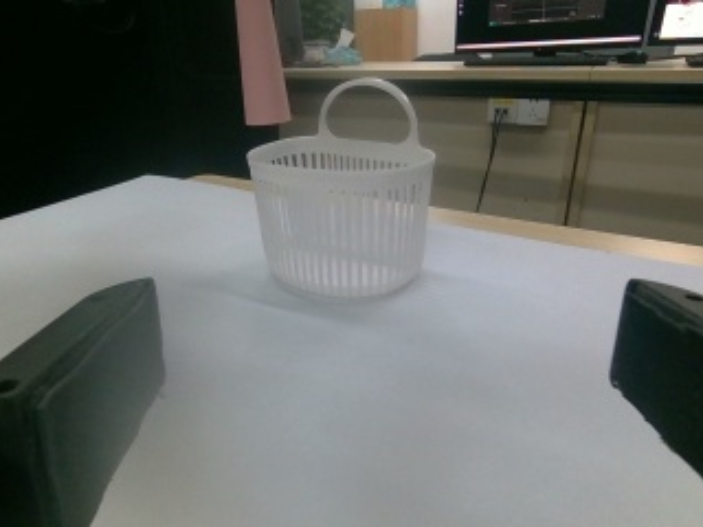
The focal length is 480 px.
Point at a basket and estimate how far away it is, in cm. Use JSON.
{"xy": [343, 189], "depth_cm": 30.1}
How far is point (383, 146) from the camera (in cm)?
36.2
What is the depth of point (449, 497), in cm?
19.3
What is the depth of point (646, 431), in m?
0.22
